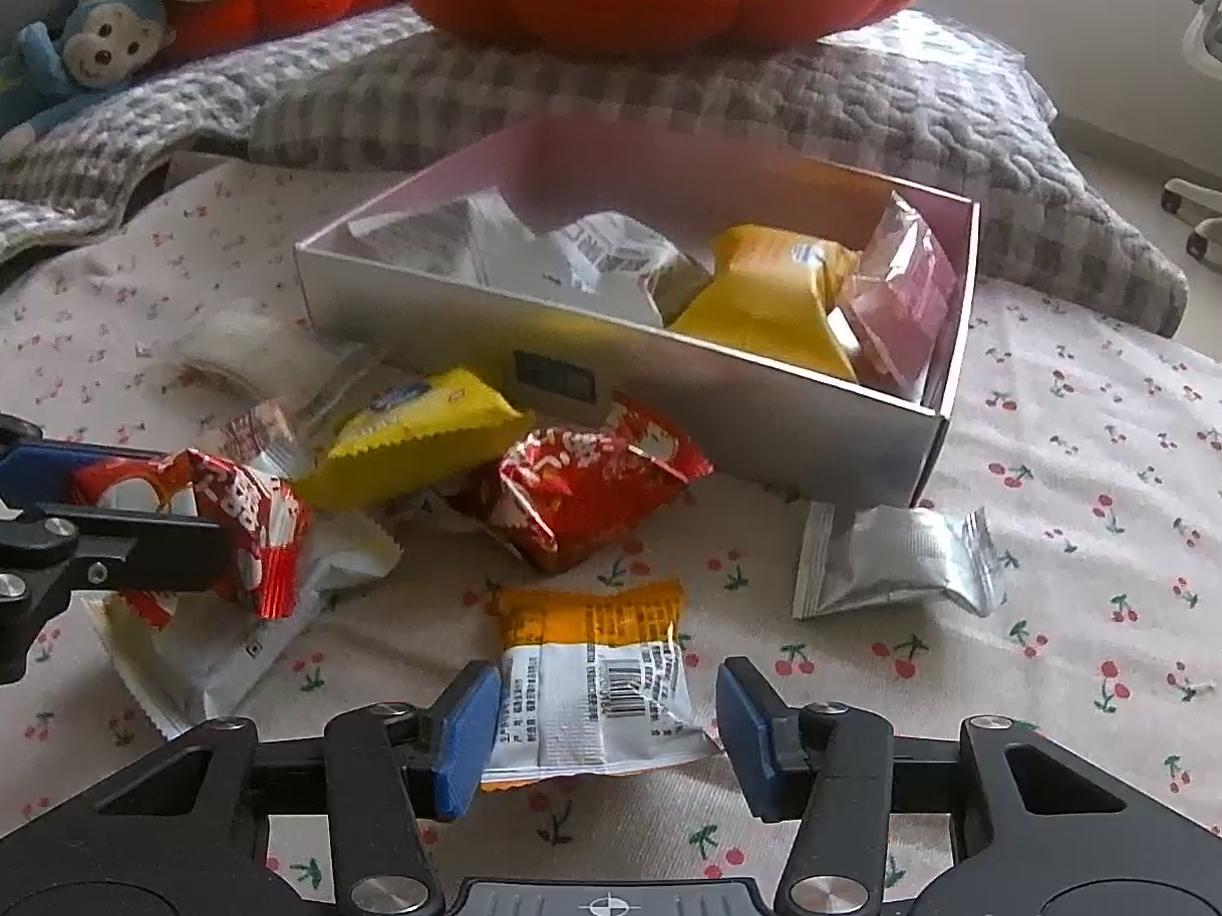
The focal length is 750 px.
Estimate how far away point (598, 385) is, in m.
0.245
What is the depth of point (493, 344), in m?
0.256
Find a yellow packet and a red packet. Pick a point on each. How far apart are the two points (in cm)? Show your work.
Yellow packet: at (427, 430), depth ≈ 19.1 cm
Red packet: at (561, 494), depth ≈ 20.3 cm
Gap in the image plane ≈ 3.8 cm
Depth gap = 20.3 - 19.1 = 1.2 cm
Distance = sqrt(gap in the image plane^2 + depth gap^2) = sqrt(3.8^2 + 1.2^2) = 4.0 cm
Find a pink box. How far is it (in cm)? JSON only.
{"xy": [785, 425], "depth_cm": 22.1}
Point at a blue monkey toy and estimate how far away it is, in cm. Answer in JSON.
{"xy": [43, 81], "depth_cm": 48.0}
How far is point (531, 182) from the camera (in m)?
0.408
